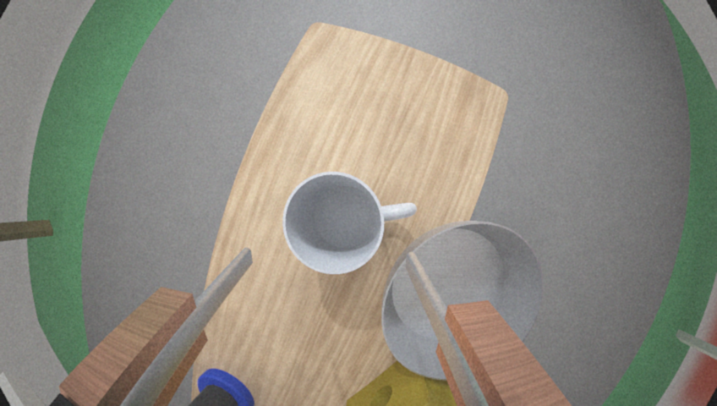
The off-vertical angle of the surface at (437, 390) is 0°.
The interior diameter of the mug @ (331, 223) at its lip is 7 cm.
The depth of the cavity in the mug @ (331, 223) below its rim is 7 cm.
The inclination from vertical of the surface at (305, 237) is 3°.
